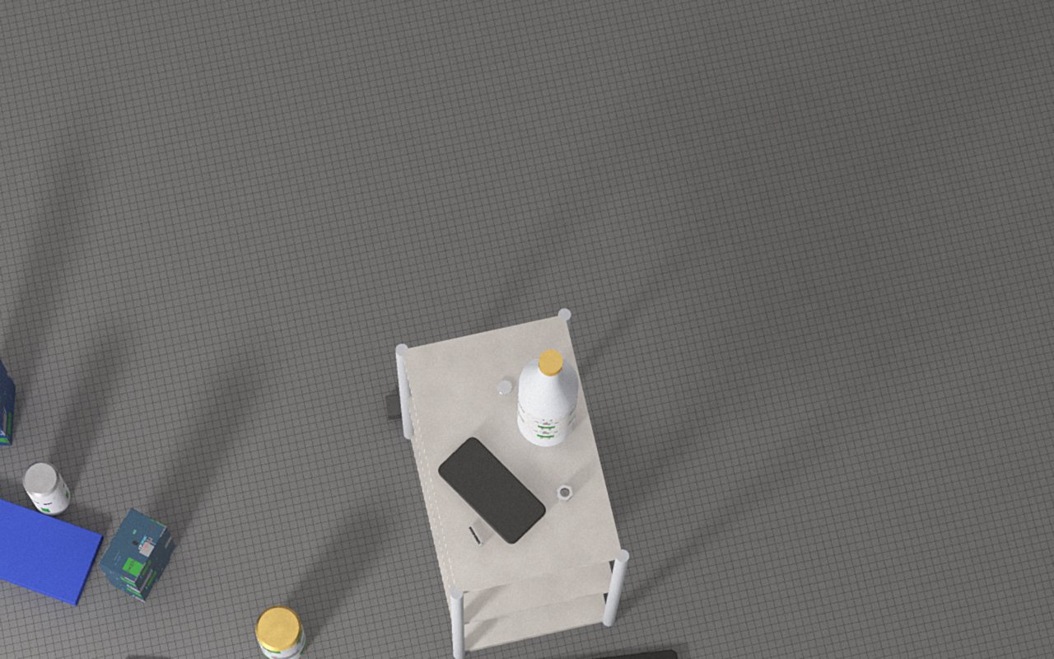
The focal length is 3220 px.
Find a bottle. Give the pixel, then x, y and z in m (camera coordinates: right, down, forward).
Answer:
(547, 399), at (0.027, 0.089, 4.066)

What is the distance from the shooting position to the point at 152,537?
4.56 meters

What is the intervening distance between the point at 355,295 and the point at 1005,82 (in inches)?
41.22

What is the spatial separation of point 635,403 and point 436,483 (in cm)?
60.8

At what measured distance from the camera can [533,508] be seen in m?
4.24

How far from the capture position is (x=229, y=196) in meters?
4.86

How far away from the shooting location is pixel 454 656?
467.2cm

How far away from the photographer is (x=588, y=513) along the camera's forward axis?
4244 millimetres

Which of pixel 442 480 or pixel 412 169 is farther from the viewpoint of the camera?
pixel 412 169

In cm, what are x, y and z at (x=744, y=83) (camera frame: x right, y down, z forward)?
(33.3, -37.5, 491.8)

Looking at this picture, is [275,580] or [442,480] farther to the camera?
[275,580]

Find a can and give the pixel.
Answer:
[280,633]

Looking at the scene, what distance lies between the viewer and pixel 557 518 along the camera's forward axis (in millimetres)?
4242

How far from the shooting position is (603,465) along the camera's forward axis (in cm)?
475.8

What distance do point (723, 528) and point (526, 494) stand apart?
1.894ft

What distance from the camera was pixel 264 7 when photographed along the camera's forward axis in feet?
16.20

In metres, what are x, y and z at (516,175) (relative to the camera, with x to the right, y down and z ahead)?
(-0.016, -0.233, 4.874)

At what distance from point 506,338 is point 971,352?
33.76 inches
